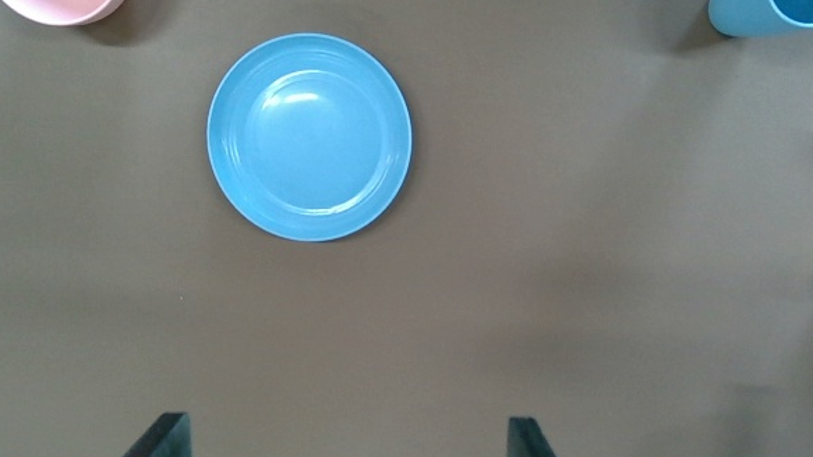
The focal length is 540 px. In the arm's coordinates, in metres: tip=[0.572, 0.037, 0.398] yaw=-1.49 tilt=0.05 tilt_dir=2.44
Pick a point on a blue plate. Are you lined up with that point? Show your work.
Blue plate: pixel (311, 138)
Going straight down, the gripper lands at: (388, 233)
Error right in the picture ≈ -0.076 m
Error up in the picture ≈ 0.096 m
Picture right, in the arm's axes = (cos(yaw), sin(yaw)) = (cos(-1.49), sin(-1.49)) = (0.081, -0.997)
Picture up, in the arm's axes = (-sin(yaw), cos(yaw)) = (0.997, 0.081)
Move = error right × picture right + error up × picture up = -0.076 × (0.081, -0.997) + 0.096 × (0.997, 0.081) = (0.090, 0.084) m
Target = tip + move = (0.572, 0.037) + (0.090, 0.084) = (0.662, 0.121) m
Length of the move = √(0.090² + 0.084²) = 0.123 m
Lined up (within 0.02 m)? 0.123 ≥ 0.02, so no
